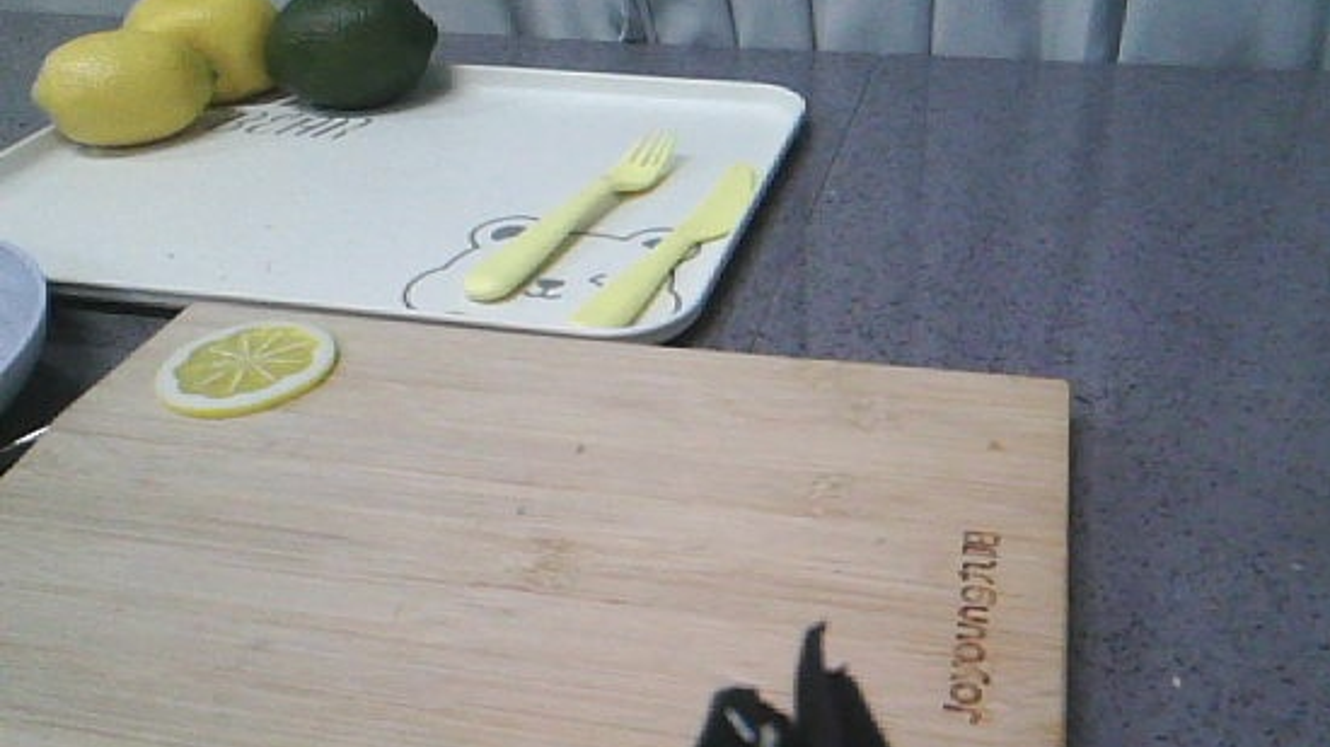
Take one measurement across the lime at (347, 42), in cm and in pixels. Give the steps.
Physical size ≈ 8.6 cm
Endpoints: (267, 42), (436, 42)
Size in pixels = 436 - 267 = 169 px
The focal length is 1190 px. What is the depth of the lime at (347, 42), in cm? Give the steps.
Depth = focal length * physical size / size in pixels = 1190 * 8.6 / 169 = 60.6 cm
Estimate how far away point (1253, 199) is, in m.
0.549
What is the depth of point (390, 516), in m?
0.353
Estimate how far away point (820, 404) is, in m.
0.393
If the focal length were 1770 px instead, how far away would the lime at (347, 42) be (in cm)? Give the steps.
Depth = focal length * physical size / size in pixels = 1770 * 8.6 / 169 = 90.1 cm
